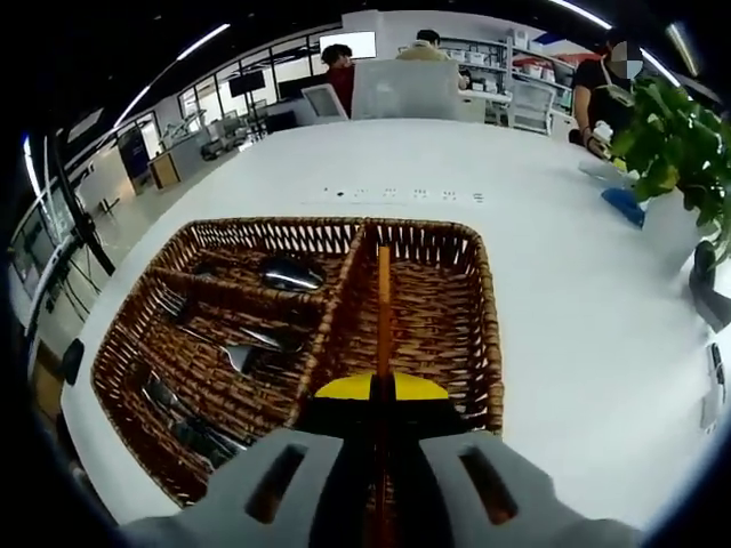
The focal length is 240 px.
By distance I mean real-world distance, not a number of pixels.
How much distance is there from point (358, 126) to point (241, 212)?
52.5cm

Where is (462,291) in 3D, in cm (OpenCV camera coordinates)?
(7.1, 2.2, 19.4)

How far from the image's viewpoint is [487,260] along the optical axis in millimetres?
157

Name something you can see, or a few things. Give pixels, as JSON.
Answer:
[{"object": "thin brown-handled utensil", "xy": [385, 303]}]

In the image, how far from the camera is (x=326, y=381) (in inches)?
5.22

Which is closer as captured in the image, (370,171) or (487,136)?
(370,171)

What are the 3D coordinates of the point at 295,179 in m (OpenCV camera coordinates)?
(-0.152, -0.158, 0.404)

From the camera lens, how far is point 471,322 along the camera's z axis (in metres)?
0.17

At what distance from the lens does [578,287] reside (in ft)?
0.63

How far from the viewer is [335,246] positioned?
0.751 feet

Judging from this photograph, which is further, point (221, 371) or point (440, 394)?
point (221, 371)

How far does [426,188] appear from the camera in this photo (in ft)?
1.12

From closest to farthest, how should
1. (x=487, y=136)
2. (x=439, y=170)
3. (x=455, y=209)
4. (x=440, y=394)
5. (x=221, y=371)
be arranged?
(x=440, y=394), (x=221, y=371), (x=455, y=209), (x=439, y=170), (x=487, y=136)

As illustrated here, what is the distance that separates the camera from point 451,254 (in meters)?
0.20

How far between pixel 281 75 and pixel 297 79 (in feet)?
2.46

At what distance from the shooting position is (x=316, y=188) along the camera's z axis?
14.41 inches

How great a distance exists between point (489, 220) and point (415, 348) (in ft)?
0.66

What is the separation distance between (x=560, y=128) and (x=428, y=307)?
2.91 metres
